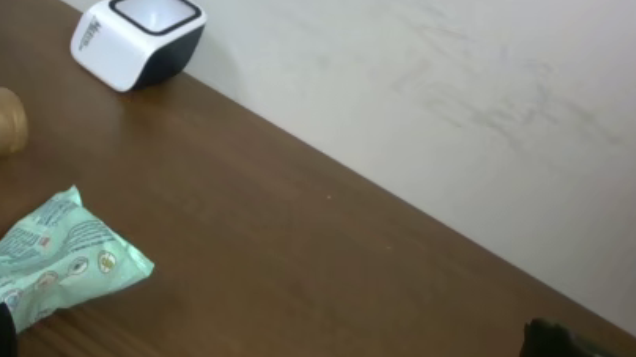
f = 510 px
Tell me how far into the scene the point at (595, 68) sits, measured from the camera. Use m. 0.564
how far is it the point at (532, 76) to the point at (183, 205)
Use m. 0.399
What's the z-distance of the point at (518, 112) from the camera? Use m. 0.593
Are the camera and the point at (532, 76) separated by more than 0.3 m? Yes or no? Yes.
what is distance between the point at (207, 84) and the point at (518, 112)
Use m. 0.367
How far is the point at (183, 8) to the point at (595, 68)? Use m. 0.444
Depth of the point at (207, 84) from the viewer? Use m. 0.634
